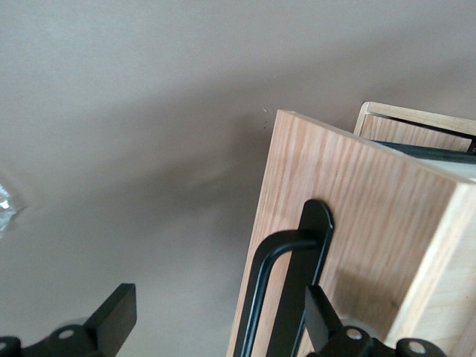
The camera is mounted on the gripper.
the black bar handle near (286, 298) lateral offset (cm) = right by 4.3
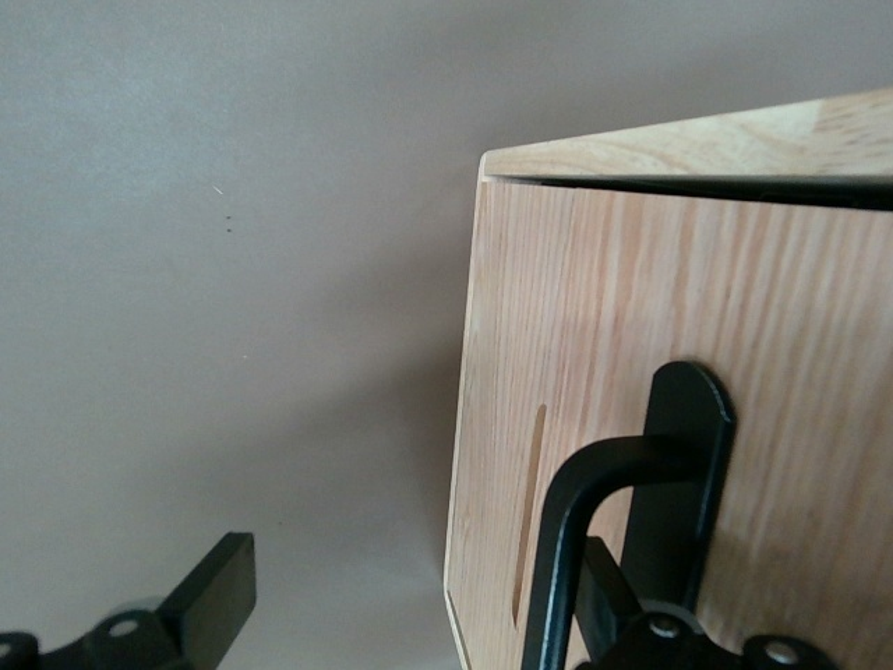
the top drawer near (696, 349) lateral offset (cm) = right by 7.1
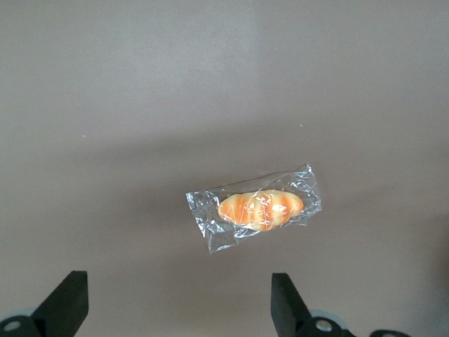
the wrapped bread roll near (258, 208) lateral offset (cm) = right by 10.1
